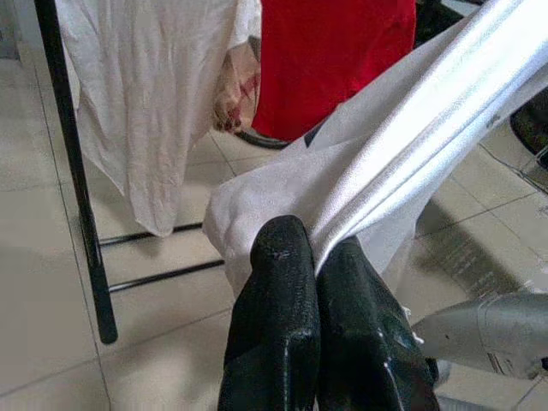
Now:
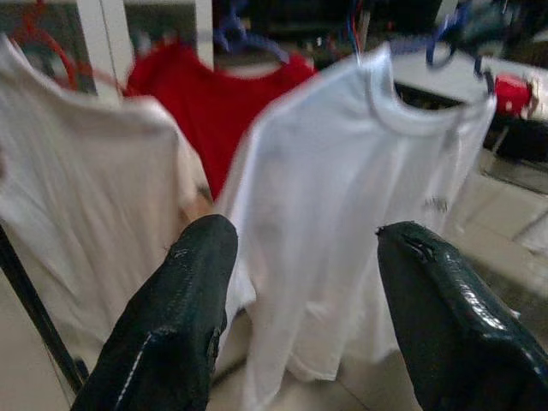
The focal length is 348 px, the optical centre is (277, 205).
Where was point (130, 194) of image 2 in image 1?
[183, 27]
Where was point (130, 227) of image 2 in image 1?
[172, 66]
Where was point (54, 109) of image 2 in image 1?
out of view
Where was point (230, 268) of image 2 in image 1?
on the gripper
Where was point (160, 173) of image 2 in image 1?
[220, 7]
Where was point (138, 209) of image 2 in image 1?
[186, 46]
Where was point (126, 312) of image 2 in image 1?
on the gripper
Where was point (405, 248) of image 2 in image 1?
on the gripper
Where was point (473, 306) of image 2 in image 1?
on the gripper
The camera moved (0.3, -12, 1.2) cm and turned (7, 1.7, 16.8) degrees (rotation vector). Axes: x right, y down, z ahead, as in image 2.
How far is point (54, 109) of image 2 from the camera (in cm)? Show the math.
Match in image 1: out of view, so can't triangulate
Depth by eye ≈ 41.0 cm
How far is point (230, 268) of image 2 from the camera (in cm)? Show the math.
Match in image 1: it moves with the camera, so can't triangulate
Depth by eye ≈ 7.8 cm
